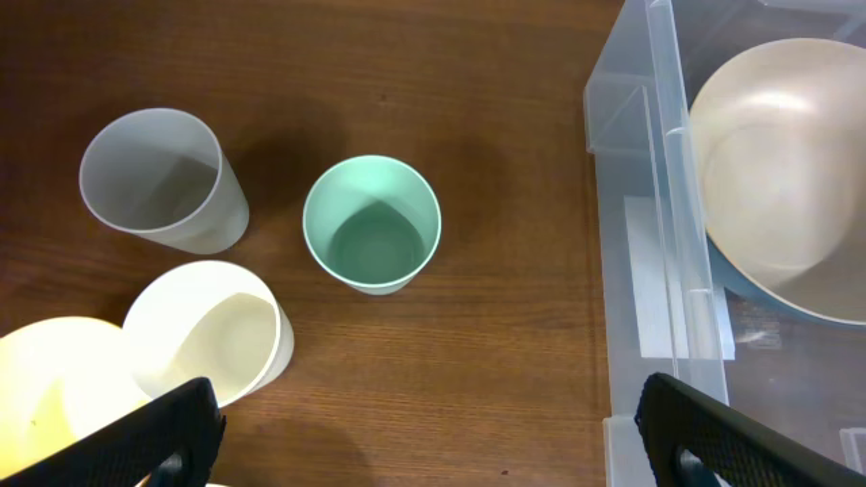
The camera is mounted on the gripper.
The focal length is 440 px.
If the container at 777,374 were pushed a little toward the left edge of the frame, would it get farther from the centre?
no
From the camera's view, if the gripper moved a little leftward, would the space between it and the mint cup at 371,209 get larger or smaller?
smaller
Would the container at 777,374 be on the left or right hand side of a person facing the camera head-on?
left
